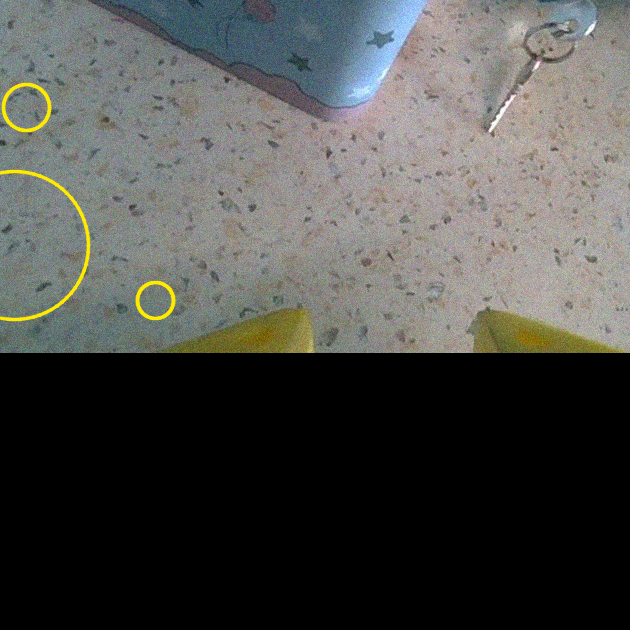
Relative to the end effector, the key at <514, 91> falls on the right.
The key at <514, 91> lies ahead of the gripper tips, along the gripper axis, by 0.098 m.
